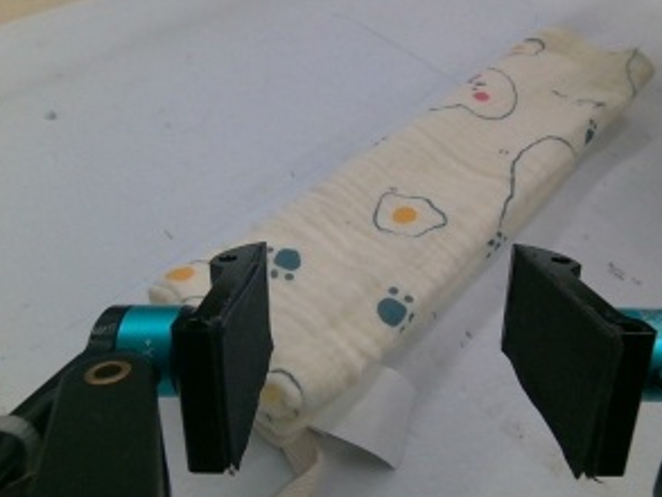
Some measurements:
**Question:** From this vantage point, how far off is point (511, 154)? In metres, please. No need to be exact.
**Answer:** roughly 0.22 m

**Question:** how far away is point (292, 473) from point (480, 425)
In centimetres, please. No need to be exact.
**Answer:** roughly 7 cm

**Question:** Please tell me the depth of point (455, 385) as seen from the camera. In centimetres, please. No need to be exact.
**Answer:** roughly 18 cm

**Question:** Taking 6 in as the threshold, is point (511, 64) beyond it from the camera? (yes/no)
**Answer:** yes

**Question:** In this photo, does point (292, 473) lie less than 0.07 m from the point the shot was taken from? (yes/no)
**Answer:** no

